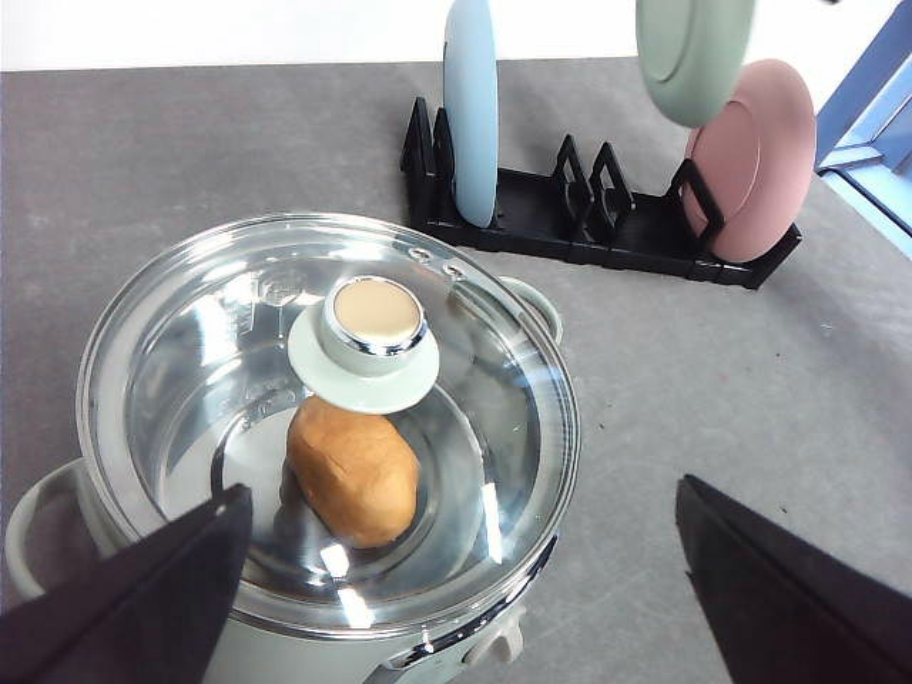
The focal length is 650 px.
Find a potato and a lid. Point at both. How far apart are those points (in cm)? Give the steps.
Potato: pixel (352, 462), depth ≈ 34.4 cm
Lid: pixel (191, 392), depth ≈ 37.1 cm
Gap in the image plane ≈ 10.3 cm
Depth gap = 37.1 − 34.4 = 2.7 cm
Distance = √(gap in the image plane² + depth gap²) = √(10.3² + 2.7²) = 10.6 cm
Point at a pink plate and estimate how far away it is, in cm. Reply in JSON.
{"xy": [751, 153], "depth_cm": 62.1}
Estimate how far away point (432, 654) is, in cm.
28.6
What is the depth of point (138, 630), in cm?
8.7
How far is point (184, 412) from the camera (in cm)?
36.7
